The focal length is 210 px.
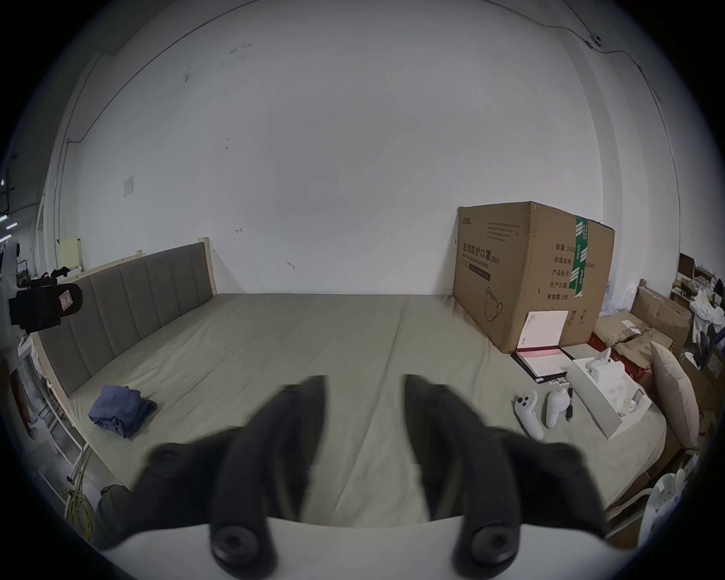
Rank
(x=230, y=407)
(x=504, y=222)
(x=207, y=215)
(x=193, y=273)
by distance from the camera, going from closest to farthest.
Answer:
(x=230, y=407), (x=504, y=222), (x=193, y=273), (x=207, y=215)

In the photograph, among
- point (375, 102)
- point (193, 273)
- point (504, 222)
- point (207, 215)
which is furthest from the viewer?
point (207, 215)

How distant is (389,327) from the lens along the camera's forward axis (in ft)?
2.672

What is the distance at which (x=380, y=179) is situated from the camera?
3.318ft

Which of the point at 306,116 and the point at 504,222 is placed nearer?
the point at 504,222

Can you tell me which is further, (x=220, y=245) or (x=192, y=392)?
(x=220, y=245)

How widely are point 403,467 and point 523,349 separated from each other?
0.574 m

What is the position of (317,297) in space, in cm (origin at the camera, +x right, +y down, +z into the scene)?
(-24.4, 3.8, 114.5)

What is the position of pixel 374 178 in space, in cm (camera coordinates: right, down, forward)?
(6.4, -57.8, 101.0)

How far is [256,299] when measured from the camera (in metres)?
1.118

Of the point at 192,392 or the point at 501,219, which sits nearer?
the point at 192,392

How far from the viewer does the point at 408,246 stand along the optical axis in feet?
3.663

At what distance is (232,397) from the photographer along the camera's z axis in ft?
1.421

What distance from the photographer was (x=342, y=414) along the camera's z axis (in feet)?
1.362

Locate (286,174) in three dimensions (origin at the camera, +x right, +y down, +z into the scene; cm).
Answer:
(-41.3, -63.4, 101.5)

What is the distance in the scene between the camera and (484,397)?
432 millimetres

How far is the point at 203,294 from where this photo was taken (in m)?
1.091

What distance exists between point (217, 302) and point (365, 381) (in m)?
1.025

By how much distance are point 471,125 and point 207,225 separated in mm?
1697

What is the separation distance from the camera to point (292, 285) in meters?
1.209

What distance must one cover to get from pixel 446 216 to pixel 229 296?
1.342 meters

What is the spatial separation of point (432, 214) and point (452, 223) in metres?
0.126

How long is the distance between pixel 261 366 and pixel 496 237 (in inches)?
35.53
